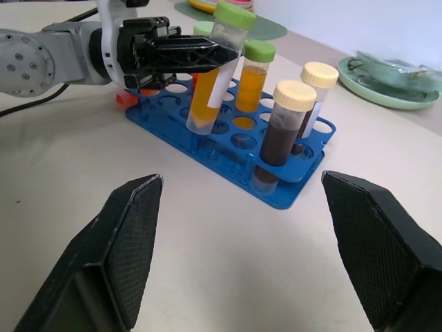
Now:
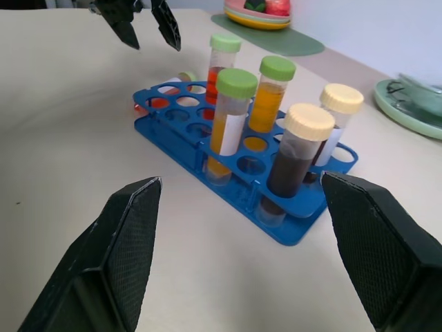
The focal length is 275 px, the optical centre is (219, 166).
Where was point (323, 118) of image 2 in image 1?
[307, 91]
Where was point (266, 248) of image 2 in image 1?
[265, 212]
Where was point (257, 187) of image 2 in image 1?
[252, 160]
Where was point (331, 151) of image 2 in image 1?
[312, 124]
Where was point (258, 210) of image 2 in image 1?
[253, 181]
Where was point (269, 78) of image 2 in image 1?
[252, 61]
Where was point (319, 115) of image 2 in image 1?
[303, 89]
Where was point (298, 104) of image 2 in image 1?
[284, 81]
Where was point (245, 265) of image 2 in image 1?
[249, 227]
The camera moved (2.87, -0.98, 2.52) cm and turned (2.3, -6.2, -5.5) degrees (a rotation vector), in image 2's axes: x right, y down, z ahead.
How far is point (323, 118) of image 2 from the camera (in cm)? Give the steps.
In image 1: (307, 91)
Lens distortion: small
With the camera's turn undone = (307, 91) rotated by (-2.3, 6.2, 5.5) degrees = (347, 110)
Parallax in x = 347 - 323 = 24 px
Pixels from centre = 347 - 219 = 128 px
Depth = (focal length × move right - pixels from centre × move ahead) / parallax = (275 × 2.87 - 128 × 2.52) / 24 = (789.25 - 322.56) / 24 = 466.69 / 24 = 19.4 cm
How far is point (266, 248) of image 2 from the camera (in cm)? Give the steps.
In image 1: (265, 212)
Lens distortion: small
With the camera's turn undone = (265, 212) rotated by (-2.3, 6.2, 5.5) degrees = (291, 230)
Parallax in x = 291 - 266 = 25 px
Pixels from centre = 291 - 219 = 72 px
Depth = (focal length × move right - pixels from centre × move ahead) / parallax = (275 × 2.87 - 72 × 2.52) / 25 = (789.25 - 181.44) / 25 = 607.81 / 25 = 24.3 cm
